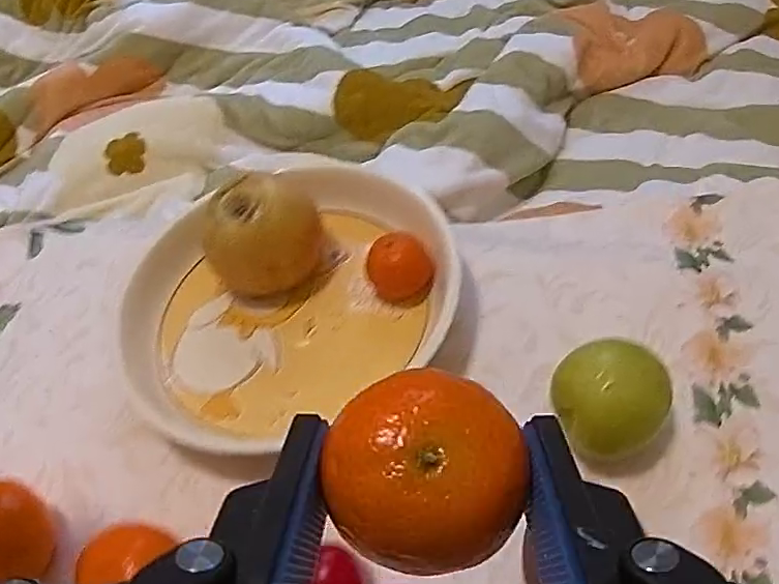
### Scanning the photo bottom row first and moving up, which gets encountered later, the small green apple seen at x=612, y=397 or the small mandarin seen at x=400, y=265?
The small mandarin.

### Reading this image like a line of Arabic text, which would you reach first, the yellow-brown pear seen at x=260, y=247 or the small green apple seen at x=612, y=397?
The small green apple.

### If this photo were flipped top to bottom, which half would the part of the floral cloth seen at x=730, y=315 appear in, right or left?
Right.

### Suppose the lens faces north horizontally: is the small green apple seen at x=612, y=397 more to the east or west of the image centre?
East.

### In a top-to-bottom list of what's in the photo, would the small green apple seen at x=612, y=397 be placed ahead of the small mandarin seen at x=400, y=265?
No.

